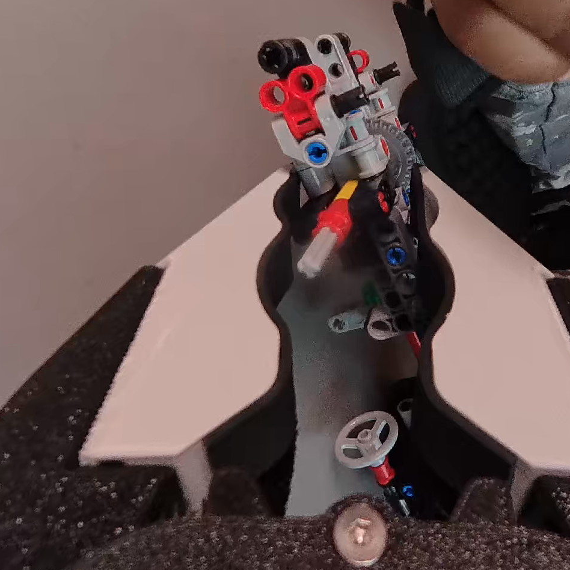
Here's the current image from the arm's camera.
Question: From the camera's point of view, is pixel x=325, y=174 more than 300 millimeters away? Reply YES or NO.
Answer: NO

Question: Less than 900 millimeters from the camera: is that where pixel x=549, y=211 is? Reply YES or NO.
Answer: YES

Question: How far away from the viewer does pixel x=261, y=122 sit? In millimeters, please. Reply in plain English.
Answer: It's 183 millimeters away.

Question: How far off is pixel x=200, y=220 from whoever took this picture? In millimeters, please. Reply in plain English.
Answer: The camera is 160 millimeters from pixel x=200, y=220.

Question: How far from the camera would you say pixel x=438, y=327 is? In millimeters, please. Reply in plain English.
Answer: Maybe 81 millimeters.

